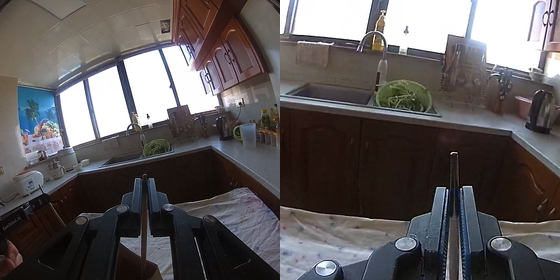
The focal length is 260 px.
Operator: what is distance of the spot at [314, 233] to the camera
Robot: ~43.3 cm.
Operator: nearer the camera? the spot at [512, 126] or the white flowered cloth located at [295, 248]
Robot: The white flowered cloth located at [295, 248].
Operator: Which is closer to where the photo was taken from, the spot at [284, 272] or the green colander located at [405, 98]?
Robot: The spot at [284, 272].
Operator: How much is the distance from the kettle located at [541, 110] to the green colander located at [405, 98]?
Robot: ~73.6 cm.
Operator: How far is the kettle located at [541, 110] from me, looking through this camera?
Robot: ~126.2 cm.
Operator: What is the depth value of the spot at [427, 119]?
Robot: ~117.1 cm.
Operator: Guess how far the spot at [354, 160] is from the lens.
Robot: ~120.4 cm.
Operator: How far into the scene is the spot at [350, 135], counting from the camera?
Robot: ~116.0 cm.
